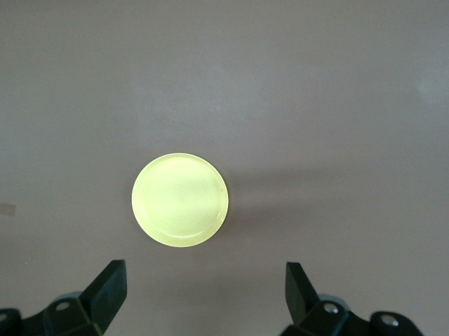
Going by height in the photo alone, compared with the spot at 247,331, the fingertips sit higher.
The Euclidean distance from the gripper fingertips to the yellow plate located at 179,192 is 37.9 centimeters.
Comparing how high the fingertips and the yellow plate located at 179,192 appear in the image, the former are lower.
